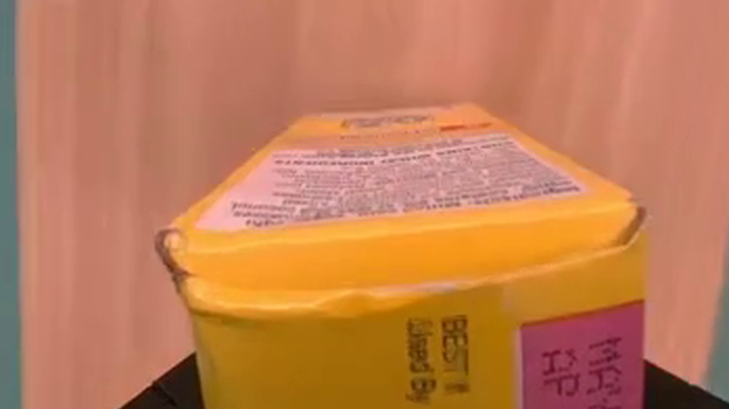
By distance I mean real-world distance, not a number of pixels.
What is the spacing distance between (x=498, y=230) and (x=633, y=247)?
1.2 centimetres

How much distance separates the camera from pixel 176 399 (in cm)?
7.0

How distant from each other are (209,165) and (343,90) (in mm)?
42

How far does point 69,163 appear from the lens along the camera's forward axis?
0.620 feet

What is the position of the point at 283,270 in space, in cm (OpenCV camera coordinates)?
(-0.7, 0.6, 5.7)

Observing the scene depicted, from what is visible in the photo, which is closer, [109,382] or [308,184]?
[308,184]

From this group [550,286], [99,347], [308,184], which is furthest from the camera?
[99,347]

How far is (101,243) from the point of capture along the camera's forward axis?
0.19 m

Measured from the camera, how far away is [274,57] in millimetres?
178

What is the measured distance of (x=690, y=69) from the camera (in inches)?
6.62

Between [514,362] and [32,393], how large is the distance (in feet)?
0.62

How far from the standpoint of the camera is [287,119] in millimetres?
181

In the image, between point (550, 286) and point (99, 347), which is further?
point (99, 347)

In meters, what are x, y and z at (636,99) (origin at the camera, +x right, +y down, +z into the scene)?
(0.068, -0.026, 0.171)

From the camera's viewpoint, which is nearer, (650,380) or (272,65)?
(650,380)

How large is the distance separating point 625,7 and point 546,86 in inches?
1.04

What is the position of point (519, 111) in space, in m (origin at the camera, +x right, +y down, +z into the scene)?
(0.039, -0.024, 0.174)

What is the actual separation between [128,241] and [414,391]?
151 mm

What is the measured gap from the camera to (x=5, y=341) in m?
0.25

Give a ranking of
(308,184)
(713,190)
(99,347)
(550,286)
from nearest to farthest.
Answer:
1. (550,286)
2. (308,184)
3. (713,190)
4. (99,347)

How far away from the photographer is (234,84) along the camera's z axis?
0.18 meters

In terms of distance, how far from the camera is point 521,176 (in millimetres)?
71

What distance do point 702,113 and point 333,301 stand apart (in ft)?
0.48
